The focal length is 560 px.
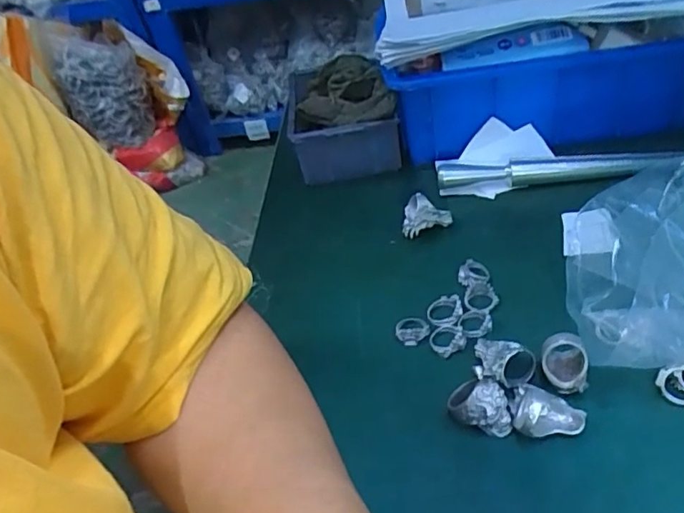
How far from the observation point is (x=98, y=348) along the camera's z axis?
209mm

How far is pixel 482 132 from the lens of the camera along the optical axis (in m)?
0.477

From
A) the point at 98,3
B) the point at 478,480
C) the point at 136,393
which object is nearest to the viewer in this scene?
the point at 136,393

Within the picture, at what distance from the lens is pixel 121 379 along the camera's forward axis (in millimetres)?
229

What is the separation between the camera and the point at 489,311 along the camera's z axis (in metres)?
0.356

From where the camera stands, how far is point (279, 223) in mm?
491

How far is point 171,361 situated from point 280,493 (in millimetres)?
73

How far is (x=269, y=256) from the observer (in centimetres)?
45.8

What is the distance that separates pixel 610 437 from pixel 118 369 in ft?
0.779

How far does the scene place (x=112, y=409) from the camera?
0.238 m

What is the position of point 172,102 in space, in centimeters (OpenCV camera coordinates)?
(-62.4, -57.8, 228.3)

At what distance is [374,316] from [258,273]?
0.106m

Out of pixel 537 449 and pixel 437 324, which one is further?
pixel 437 324

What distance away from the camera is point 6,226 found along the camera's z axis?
0.173 meters

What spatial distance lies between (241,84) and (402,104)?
2.103m

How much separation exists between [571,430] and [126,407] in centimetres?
21.1

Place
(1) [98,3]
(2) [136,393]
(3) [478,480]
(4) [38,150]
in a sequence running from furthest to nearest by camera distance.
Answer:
(1) [98,3] → (3) [478,480] → (2) [136,393] → (4) [38,150]

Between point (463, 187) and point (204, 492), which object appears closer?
point (204, 492)

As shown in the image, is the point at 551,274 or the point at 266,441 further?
the point at 551,274

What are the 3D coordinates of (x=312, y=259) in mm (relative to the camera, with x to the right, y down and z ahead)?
(-21, 3, 449)

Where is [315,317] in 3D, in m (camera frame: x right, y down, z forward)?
(-0.017, 0.043, 0.398)

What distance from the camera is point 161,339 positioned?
24.3 centimetres

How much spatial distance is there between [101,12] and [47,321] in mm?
2582
